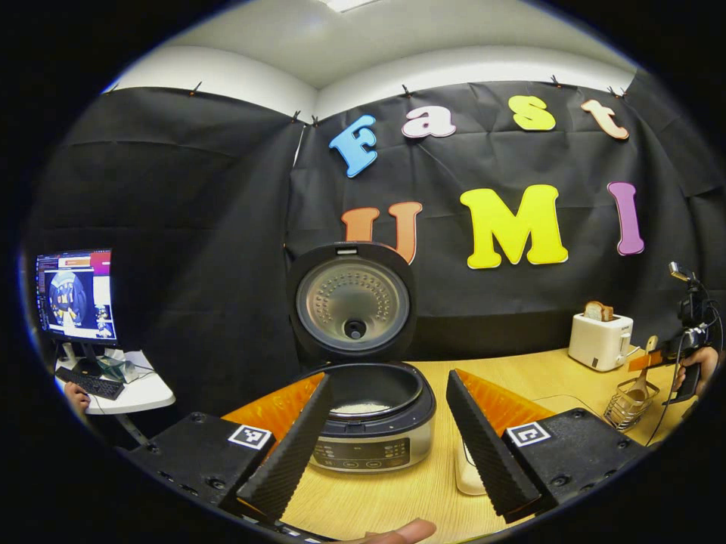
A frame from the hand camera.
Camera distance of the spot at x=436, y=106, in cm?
75.4 cm
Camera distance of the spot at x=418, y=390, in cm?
28.9 cm
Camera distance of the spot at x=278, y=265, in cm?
100.0 cm
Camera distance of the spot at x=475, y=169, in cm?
69.0 cm
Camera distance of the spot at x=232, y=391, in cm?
75.5 cm
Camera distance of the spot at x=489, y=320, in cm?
67.6 cm
